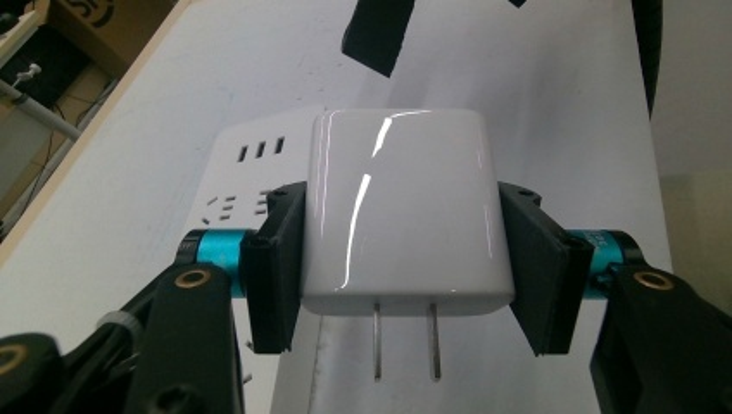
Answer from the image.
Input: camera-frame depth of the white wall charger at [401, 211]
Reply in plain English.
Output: That's 7.7 centimeters.
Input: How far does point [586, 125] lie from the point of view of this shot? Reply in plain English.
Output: Roughly 18.9 centimeters from the viewpoint.
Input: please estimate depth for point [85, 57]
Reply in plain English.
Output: Point [85, 57] sits about 224.1 centimeters away.
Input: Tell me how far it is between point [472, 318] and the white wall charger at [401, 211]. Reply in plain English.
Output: About 10.6 centimeters apart.
